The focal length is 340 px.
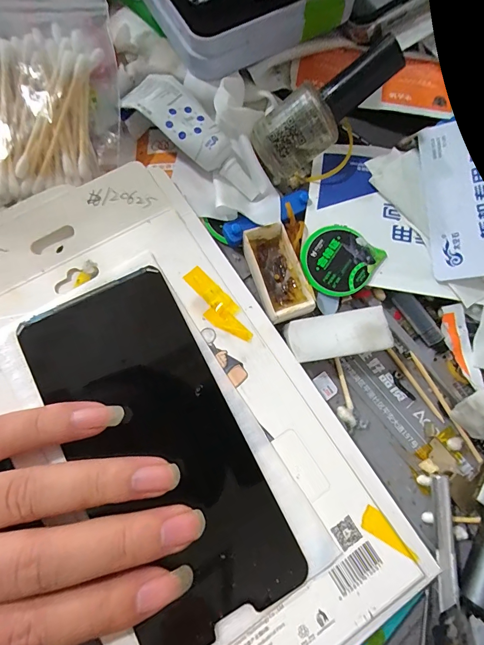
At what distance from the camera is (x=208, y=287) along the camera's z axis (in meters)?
0.17

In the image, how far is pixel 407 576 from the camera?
14.3cm

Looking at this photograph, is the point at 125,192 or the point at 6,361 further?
the point at 125,192

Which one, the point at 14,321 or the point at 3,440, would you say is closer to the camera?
the point at 3,440

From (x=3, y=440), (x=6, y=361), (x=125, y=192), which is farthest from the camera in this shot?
(x=125, y=192)

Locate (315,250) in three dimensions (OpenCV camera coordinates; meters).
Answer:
(0.038, -0.038, 0.179)

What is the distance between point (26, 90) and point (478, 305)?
0.25 metres

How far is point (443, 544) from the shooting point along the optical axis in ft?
0.50

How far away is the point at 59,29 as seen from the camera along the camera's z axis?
17.4 cm

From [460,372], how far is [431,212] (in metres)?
0.09

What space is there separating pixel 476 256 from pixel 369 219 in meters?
0.06

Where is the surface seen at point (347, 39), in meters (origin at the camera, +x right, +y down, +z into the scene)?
(0.065, -0.174, 0.211)

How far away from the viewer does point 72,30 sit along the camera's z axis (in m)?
0.17

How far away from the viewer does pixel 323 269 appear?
0.18 m

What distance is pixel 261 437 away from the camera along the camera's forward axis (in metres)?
0.15

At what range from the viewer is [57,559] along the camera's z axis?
120 millimetres

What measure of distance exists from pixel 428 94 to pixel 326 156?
76 millimetres

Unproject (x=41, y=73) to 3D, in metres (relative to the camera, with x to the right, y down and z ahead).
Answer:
(-0.097, -0.121, 0.167)

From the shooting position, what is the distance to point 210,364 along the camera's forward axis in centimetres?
16.0

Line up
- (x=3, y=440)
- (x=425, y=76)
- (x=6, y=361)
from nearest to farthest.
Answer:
(x=3, y=440)
(x=6, y=361)
(x=425, y=76)

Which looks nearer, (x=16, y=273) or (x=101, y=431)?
(x=101, y=431)

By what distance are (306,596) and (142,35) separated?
0.968 ft

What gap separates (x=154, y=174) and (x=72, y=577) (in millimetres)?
184
